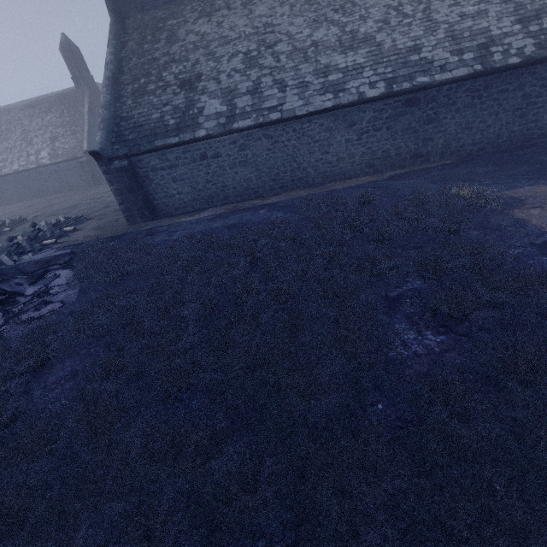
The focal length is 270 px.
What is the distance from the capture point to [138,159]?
11.6 metres

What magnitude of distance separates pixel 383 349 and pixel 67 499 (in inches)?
157

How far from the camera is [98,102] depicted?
29469mm

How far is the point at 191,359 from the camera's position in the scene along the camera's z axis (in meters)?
4.08

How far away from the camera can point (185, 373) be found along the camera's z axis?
427 centimetres

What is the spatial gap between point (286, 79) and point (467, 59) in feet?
21.6

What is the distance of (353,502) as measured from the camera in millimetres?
2451

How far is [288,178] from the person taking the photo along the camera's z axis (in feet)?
38.9

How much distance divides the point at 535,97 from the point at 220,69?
40.2 feet

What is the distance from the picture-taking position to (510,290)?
13.7ft

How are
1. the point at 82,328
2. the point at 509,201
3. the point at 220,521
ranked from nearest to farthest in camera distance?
1. the point at 220,521
2. the point at 82,328
3. the point at 509,201

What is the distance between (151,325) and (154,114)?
1042 centimetres

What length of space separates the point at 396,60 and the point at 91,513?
1442 cm

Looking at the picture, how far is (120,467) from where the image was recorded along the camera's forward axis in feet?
9.58

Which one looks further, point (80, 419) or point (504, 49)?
point (504, 49)

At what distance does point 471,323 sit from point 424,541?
3040mm

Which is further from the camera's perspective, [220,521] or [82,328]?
[82,328]

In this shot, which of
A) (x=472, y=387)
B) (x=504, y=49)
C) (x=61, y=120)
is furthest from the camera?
(x=61, y=120)

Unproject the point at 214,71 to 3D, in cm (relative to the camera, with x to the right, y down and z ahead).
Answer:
(-252, -859, 1162)

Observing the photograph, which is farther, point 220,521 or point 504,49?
point 504,49

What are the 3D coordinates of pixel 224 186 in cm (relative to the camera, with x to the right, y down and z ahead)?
(-217, -384, 1209)

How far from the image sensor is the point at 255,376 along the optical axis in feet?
12.3

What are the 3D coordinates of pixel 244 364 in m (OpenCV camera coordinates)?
(-0.42, 1.31, 3.94)
